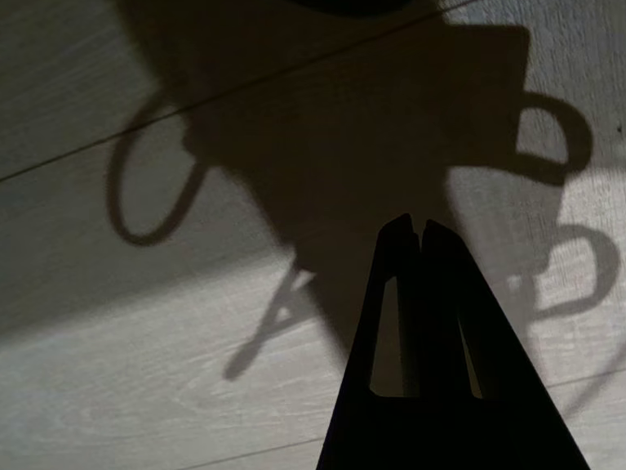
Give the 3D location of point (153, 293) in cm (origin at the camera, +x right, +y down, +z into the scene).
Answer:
(-7.6, 2.8, 26.4)

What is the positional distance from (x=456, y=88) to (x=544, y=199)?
6.3 centimetres

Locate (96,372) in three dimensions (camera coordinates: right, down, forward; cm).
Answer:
(-11.4, 7.3, 29.3)

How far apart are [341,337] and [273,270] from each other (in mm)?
50

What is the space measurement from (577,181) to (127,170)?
0.626 ft

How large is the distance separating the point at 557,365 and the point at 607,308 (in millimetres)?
41

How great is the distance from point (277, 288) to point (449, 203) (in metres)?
0.091

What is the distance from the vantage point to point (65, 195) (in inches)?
9.61

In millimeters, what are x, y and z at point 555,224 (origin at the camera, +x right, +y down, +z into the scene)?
(107, -5, 222)

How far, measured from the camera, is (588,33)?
185mm

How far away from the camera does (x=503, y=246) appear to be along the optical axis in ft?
0.754

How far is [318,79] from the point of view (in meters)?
0.207

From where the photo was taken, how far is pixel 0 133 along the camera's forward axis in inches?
9.21

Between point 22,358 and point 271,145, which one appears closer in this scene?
point 271,145

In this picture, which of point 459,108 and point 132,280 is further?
point 132,280

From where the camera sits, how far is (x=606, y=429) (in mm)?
274

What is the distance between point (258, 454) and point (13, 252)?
16.9cm

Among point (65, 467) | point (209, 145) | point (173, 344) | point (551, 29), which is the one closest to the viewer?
point (551, 29)

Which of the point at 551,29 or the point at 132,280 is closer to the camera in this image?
the point at 551,29

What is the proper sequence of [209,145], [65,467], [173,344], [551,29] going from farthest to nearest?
[65,467] > [173,344] > [209,145] > [551,29]

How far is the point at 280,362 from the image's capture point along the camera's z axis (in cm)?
27.6

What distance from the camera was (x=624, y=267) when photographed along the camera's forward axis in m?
0.227

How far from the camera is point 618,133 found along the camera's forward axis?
20.0cm
